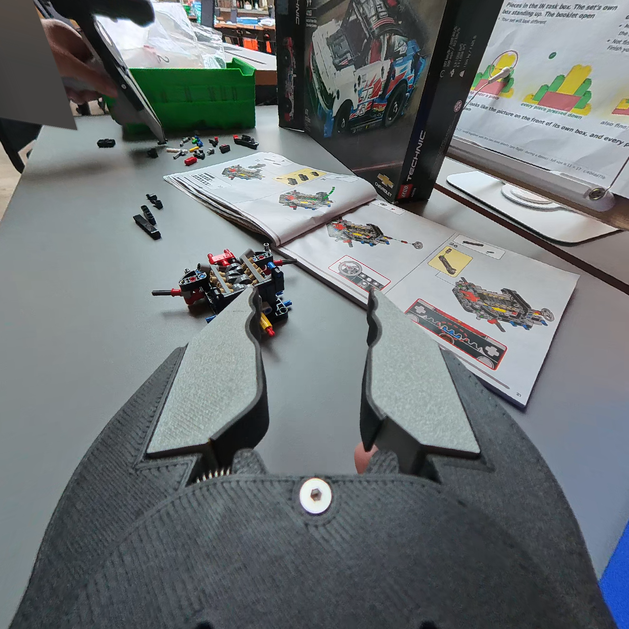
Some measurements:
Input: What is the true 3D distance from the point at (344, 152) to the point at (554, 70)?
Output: Approx. 28 cm.
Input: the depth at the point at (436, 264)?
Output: Approx. 29 cm.
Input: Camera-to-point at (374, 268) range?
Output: Approx. 28 cm.
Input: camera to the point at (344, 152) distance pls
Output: Approx. 48 cm.
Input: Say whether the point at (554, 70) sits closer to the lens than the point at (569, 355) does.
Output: Nope.
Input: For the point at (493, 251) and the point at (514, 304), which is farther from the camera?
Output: The point at (493, 251).
